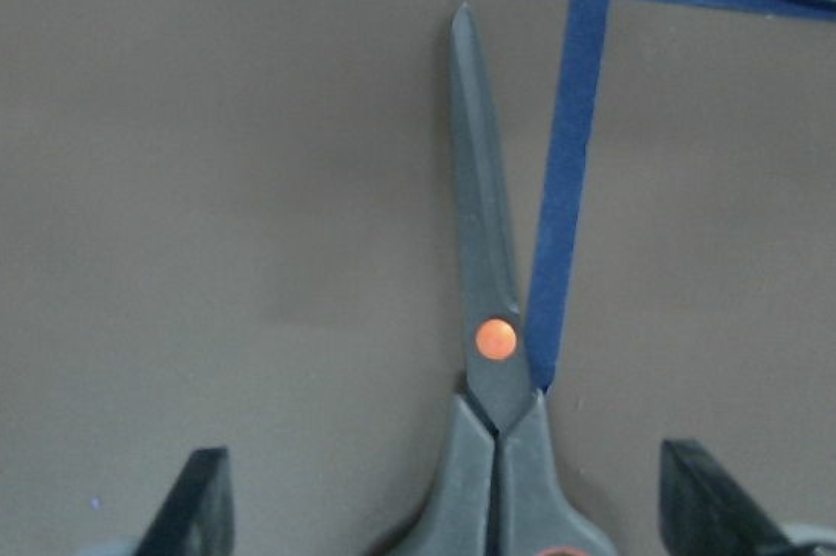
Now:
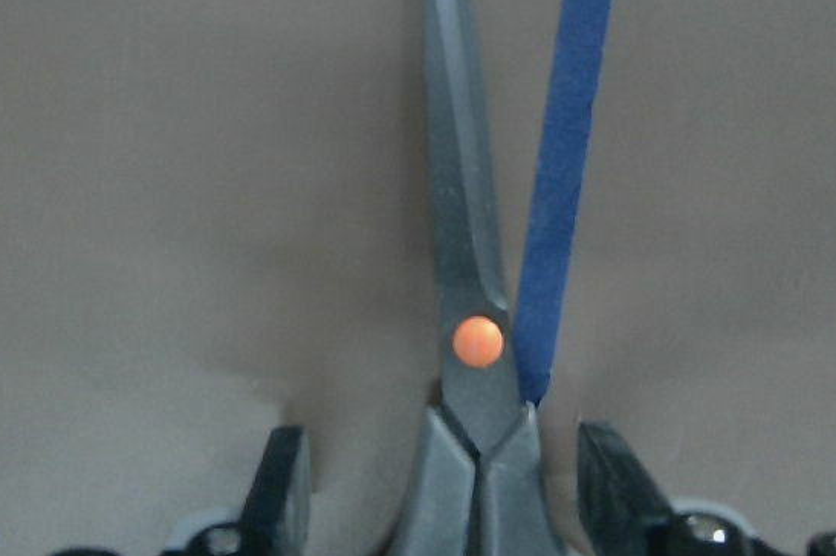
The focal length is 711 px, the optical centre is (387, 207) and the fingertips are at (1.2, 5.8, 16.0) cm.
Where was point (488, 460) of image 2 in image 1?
[505, 436]
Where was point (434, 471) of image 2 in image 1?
[460, 445]
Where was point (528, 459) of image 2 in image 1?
[538, 435]
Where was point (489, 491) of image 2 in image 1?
[507, 461]
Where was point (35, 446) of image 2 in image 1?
[133, 429]
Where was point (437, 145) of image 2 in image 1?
[461, 181]
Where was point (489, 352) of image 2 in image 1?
[505, 347]
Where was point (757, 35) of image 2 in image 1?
[721, 88]
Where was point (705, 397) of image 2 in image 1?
[687, 385]
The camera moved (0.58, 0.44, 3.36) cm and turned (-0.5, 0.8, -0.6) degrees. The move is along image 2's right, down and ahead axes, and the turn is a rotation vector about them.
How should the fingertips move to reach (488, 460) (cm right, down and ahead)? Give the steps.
Match in image 1: (505, 436)
Lens distortion: small
Without the rotation = (505, 436) rotated by (0.5, -0.8, 0.6) degrees = (492, 430)
Disparity in y = 430 - 460 = -30 px
Pixels from centre = 430 - 207 = 223 px
Depth = (focal length * move down - pixels from centre * move ahead) / disparity = (711 * 0.44 - 223 * 3.36) / (-30) = (312.84 - 749.28) / (-30) = -436.44 / (-30) = 14.5 cm
Right of the camera = (x - centre x) * depth / focal length = (488 - 387) * 14.5 / 711 = 2.1 cm
Down from the camera = (y - centre y) * depth / focal length = (460 - 207) * 14.5 / 711 = 5.2 cm
Offset = (right, down, depth) - fingertips = (2.1, 5.2, 14.5) - (1.2, 5.8, 16.0) = (0.9, -0.6, -1.5) cm
If I closed now, would that point be between the fingertips? yes
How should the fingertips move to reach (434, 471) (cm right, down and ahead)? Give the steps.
Match in image 1: (460, 445)
Lens distortion: small
Without the rotation = (460, 445) rotated by (0.5, -0.8, 0.6) degrees = (447, 439)
Disparity in y = 439 - 471 = -32 px
Pixels from centre = 439 - 207 = 232 px
Depth = (focal length * move down - pixels from centre * move ahead) / disparity = (711 * 0.44 - 232 * 3.36) / (-32) = (312.84 - 779.52) / (-32) = -466.68 / (-32) = 14.6 cm
Right of the camera = (x - centre x) * depth / focal length = (434 - 387) * 14.6 / 711 = 1.0 cm
Down from the camera = (y - centre y) * depth / focal length = (471 - 207) * 14.6 / 711 = 5.4 cm
Offset = (right, down, depth) - fingertips = (1.0, 5.4, 14.6) - (1.2, 5.8, 16.0) = (-0.2, -0.4, -1.4) cm
If I closed now, would that point be between the fingertips? yes
